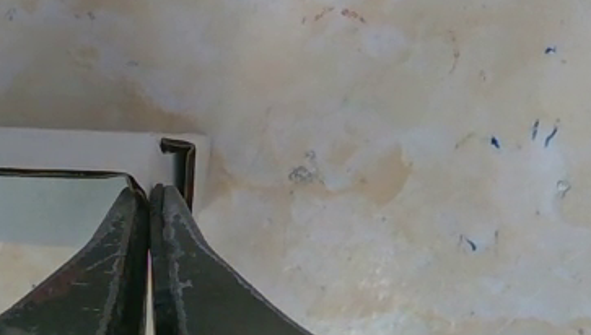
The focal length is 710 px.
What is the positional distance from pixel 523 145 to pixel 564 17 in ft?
0.146

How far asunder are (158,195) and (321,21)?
0.403 feet

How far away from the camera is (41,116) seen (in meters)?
0.230

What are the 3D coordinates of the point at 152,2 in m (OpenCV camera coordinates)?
(-0.049, -0.056, 0.233)

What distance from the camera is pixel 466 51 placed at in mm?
243

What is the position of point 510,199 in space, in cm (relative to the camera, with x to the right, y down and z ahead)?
(6.8, 0.9, 24.6)

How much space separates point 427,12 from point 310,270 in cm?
9.4

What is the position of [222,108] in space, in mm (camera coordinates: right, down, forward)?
(-25, -20, 236)

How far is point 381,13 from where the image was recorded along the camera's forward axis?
0.240m

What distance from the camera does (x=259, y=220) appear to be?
239 millimetres

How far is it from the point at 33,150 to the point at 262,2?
4.48 inches

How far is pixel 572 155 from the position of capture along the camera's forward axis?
24.8 centimetres

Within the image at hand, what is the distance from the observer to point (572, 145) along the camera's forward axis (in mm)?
248

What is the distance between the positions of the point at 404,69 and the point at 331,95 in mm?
26

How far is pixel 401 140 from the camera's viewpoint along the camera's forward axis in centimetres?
24.2

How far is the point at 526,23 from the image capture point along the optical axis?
0.804 ft

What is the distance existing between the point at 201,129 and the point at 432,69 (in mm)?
79

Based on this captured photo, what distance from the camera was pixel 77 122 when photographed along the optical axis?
0.760 feet
